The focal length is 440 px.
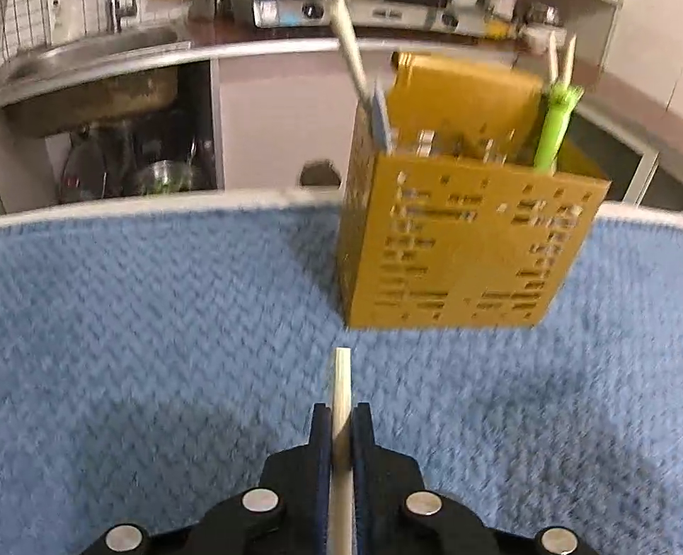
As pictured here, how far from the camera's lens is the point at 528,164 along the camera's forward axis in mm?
303

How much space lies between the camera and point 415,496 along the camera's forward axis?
75 mm

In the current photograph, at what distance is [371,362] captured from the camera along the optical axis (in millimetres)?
275

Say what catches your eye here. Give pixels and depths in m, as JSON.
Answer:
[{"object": "yellow holder", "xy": [453, 255], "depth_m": 0.259}, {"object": "pale chopstick", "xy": [340, 396], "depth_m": 0.127}, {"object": "blue towel", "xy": [56, 355], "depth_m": 0.248}, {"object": "green utensil", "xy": [553, 128], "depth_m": 0.265}]

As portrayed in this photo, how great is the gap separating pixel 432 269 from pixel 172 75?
96.3cm

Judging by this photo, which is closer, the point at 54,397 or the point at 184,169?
the point at 54,397

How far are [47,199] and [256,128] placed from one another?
0.78 meters

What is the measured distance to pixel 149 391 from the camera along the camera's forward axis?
0.788 feet

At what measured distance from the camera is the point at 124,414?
22.6cm

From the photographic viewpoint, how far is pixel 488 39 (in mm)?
1228

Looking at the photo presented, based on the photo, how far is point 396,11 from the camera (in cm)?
101.7

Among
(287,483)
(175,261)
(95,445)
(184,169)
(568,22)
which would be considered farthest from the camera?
(568,22)

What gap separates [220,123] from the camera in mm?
1010

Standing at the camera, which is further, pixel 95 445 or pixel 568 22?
pixel 568 22

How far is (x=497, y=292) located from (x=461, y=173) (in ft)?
0.33

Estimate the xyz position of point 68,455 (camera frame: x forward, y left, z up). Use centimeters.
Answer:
(20.0, 15.7, -9.9)

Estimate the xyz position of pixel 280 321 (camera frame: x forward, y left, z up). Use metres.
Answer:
(0.292, 0.041, -0.030)

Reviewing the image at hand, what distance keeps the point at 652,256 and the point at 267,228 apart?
432 millimetres
